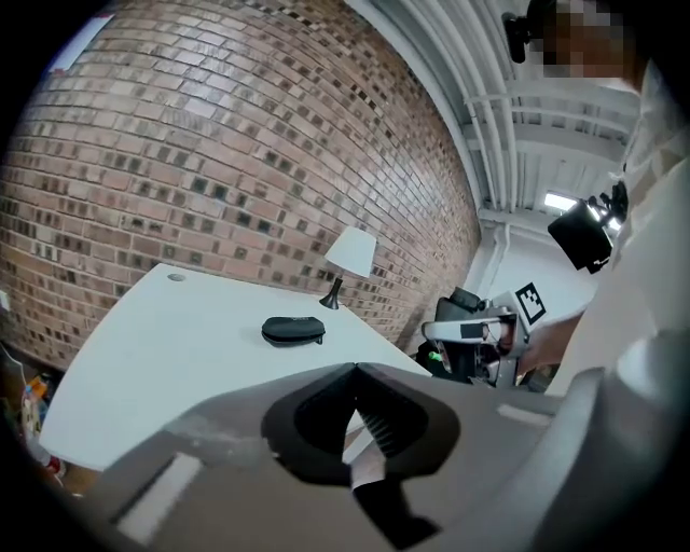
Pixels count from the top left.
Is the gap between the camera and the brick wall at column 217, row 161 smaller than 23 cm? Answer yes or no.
No
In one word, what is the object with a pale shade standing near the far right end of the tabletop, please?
Lamp
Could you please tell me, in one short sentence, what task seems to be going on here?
Someone seems to be using a hand-held gripper to reach toward items on a white table.
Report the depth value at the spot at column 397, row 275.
The picture puts the spot at column 397, row 275 at a depth of 118.1 cm.
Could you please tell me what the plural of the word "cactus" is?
The plural of "cactus" can be either "cacti" or "cactuses".
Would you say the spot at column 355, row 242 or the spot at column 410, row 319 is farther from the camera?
From the camera's viewpoint, the farther of the spot at column 355, row 242 and the spot at column 410, row 319 is the spot at column 410, row 319.
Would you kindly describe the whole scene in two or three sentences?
This is a wide fisheye view of an indoor room with a patterned brick wall and a white ceiling with exposed beams and pipes. A white table against the wall holds a few items, and a dark gripper is visible at the bottom of the picture. On the right, a person in pale clothing is partly visible, along with some equipment and a black-and-white square marker.
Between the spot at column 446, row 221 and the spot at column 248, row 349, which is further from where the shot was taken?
From the camera's viewpoint, the farther of the spot at column 248, row 349 and the spot at column 446, row 221 is the spot at column 446, row 221.
